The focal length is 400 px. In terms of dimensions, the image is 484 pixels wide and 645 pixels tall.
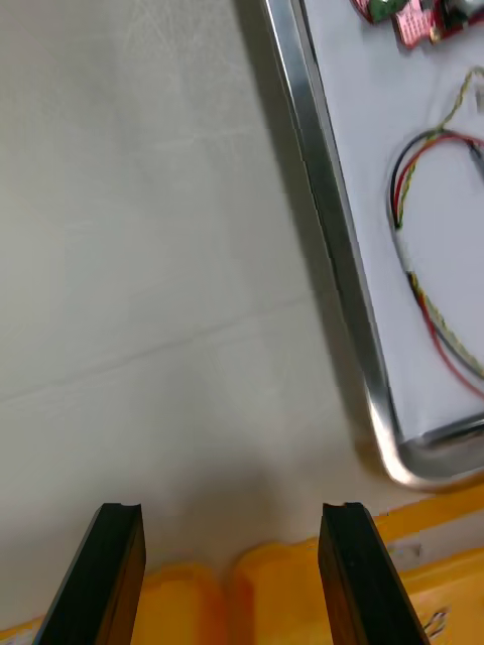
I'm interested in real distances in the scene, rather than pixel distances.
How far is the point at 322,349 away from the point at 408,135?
0.119 m

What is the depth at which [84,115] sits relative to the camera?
0.184m

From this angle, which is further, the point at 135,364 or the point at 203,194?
the point at 135,364

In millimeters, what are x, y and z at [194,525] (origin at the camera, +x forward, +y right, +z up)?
(249, -25, -128)

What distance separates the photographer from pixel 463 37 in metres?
0.190

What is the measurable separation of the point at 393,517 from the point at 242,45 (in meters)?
0.282

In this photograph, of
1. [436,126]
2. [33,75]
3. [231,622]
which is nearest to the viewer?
[33,75]

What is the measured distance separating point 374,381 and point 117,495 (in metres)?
0.166

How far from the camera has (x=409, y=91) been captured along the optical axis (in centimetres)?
19.5

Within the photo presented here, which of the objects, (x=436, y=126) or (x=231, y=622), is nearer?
(x=436, y=126)

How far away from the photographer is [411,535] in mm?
241

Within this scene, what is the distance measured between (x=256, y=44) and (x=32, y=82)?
10.4cm

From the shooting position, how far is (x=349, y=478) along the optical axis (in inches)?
9.82

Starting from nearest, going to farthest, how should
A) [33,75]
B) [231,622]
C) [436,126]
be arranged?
[33,75], [436,126], [231,622]

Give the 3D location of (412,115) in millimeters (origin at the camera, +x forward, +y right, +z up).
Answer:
(198, 90, 104)

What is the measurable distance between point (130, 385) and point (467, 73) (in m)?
0.236

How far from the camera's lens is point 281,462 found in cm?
24.2

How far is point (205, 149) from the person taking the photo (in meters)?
0.192

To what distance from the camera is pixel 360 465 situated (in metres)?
0.248

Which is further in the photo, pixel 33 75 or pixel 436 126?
pixel 436 126

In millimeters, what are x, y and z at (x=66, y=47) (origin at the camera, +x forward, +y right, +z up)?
(177, -75, 124)

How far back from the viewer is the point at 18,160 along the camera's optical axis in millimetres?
187

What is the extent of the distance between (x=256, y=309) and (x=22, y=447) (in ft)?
0.509
